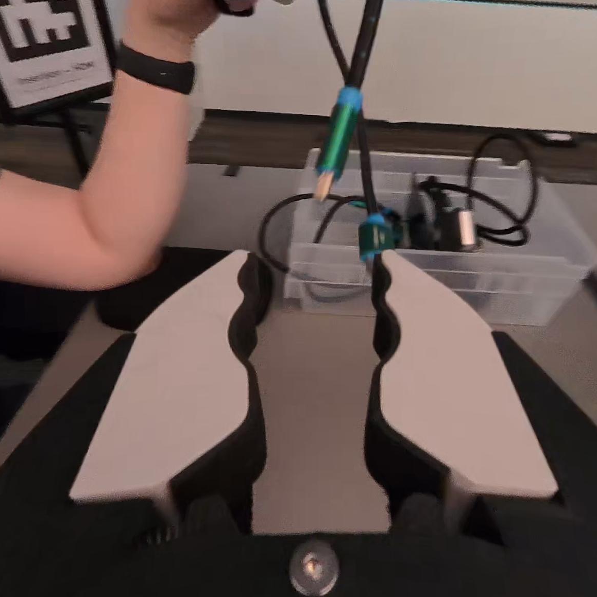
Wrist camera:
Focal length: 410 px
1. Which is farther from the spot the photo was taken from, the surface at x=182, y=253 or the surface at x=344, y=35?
the surface at x=344, y=35
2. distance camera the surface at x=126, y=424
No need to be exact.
0.08 m
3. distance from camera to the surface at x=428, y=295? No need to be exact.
0.10 m
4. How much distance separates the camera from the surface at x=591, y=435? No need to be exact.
0.07 m
